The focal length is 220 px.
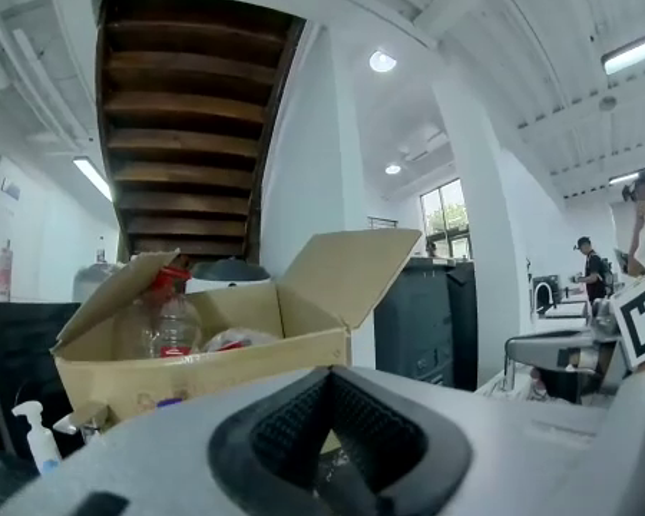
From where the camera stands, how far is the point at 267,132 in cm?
143.9

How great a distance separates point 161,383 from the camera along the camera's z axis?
0.245m

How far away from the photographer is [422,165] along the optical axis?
5.675 m

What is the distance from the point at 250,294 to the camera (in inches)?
32.84

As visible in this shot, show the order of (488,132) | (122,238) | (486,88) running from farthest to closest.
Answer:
1. (122,238)
2. (486,88)
3. (488,132)

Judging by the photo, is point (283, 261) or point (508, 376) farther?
point (283, 261)

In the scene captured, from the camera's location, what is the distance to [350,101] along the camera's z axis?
0.830 meters

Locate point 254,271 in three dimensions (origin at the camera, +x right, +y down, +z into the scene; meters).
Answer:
(-0.398, 0.079, 1.228)

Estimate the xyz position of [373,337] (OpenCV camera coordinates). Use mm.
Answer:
(173, 270, 695)

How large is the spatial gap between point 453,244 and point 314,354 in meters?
6.360

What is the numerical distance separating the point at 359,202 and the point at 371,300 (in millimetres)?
449

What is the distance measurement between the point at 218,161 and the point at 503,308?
7.027 ft

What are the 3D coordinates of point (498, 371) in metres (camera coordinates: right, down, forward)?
(0.927, 0.598, 0.869)

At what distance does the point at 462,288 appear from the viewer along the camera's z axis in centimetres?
123.5

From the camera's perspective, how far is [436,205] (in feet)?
19.824

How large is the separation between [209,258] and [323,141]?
1770 mm

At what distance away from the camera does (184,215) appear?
5.919 ft

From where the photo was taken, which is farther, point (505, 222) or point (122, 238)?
point (122, 238)

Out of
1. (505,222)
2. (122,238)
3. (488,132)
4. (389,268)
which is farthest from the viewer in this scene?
(122,238)

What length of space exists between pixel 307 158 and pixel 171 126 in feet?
3.695

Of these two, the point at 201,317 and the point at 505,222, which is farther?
the point at 505,222

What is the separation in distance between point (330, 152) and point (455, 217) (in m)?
5.982

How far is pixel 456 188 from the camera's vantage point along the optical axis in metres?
5.438
